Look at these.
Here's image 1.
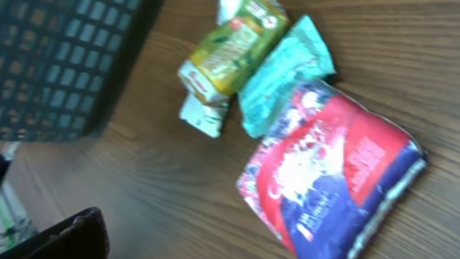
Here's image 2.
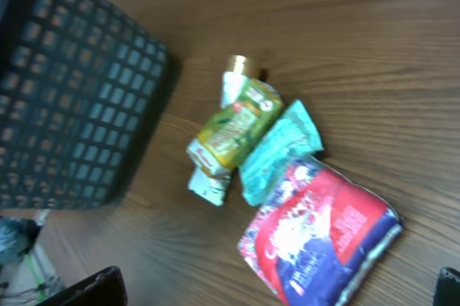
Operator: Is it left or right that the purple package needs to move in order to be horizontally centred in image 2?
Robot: left
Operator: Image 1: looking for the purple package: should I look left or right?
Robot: right
